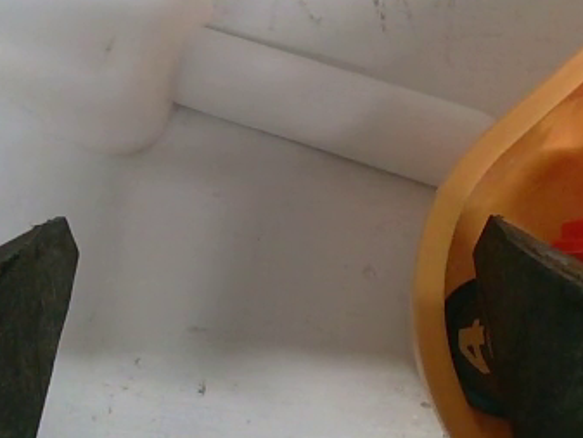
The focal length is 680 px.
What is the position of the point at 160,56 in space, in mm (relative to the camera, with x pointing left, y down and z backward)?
(36, -44, -179)

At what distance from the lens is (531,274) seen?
11.9cm

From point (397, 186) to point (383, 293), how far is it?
3.2 cm

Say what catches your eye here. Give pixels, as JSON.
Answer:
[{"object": "storage basket", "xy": [542, 141]}]

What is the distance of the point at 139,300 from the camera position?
192 mm

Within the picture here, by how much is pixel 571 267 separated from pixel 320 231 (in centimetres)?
9.1

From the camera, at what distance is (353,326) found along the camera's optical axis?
192 mm

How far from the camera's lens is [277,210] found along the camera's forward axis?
0.199 m

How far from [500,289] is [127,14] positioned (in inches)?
4.35

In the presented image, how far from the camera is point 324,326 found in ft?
0.629

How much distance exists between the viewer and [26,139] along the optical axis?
20.2 cm

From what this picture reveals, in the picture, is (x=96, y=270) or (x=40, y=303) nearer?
(x=40, y=303)

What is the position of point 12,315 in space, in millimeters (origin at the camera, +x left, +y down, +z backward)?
(45, 16, -106)

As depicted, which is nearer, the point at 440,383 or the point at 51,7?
the point at 440,383

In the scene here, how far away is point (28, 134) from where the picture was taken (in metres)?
0.202

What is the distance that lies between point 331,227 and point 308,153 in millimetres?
23

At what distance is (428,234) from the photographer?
0.138 metres

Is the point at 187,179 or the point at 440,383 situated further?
the point at 187,179
